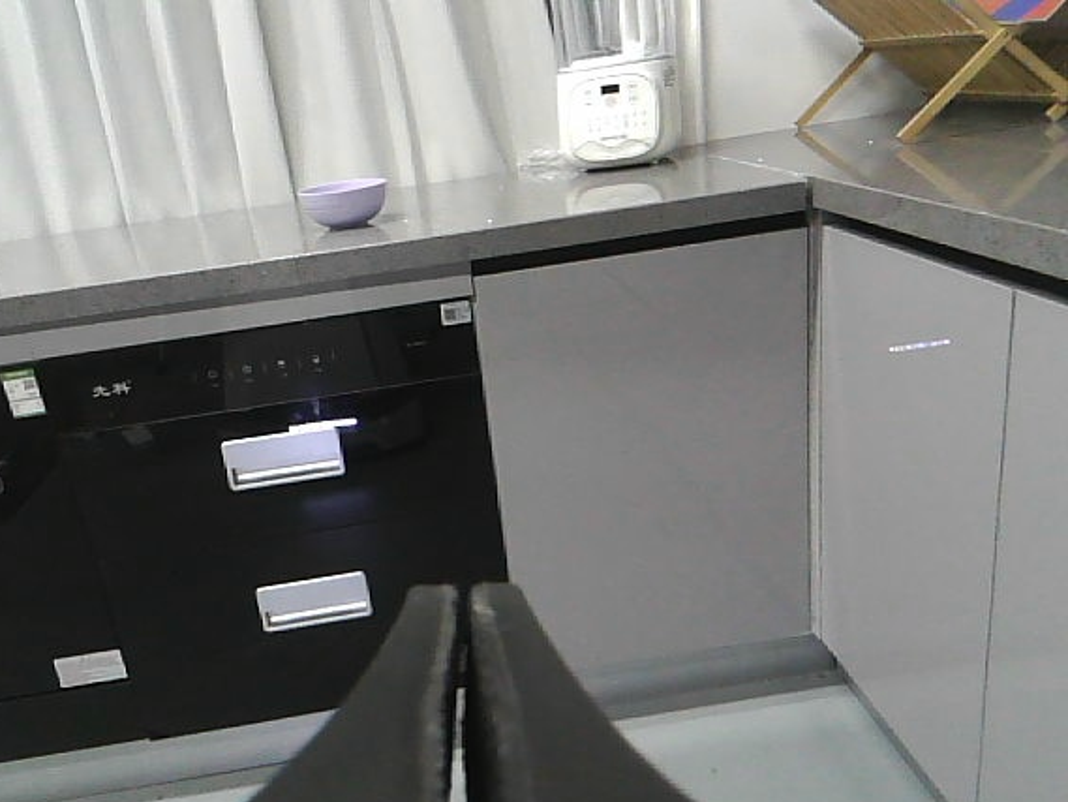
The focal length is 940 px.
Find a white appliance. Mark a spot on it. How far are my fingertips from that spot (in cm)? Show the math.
Where the fingertips would meet: at (468, 658), depth ≈ 12.0 cm
White appliance: at (599, 126), depth ≈ 154.4 cm
Forward = object depth − fingertip depth = 154.4 − 12.0 = 142.4 cm
Right of the fingertips ≈ 21.6 cm
Down from the fingertips ≈ -51.8 cm
Total distance = √(forward² + right² + down²) = √(142.4² + 21.6² + (-51.8)²) = 153.1 cm
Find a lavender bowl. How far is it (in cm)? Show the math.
Location: (340, 205)
Opposite edges: (304, 210), (384, 198)
Size in the image = √((384 − 304)² + (210 − 198)²) = 81 px
Real size ≈ 11.8 cm
Depth = focal length × real size / size in the image = 940 × 11.8 / 81 = 136.9 cm
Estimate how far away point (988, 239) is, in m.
0.885
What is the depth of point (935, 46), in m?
1.511
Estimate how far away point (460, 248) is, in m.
1.215
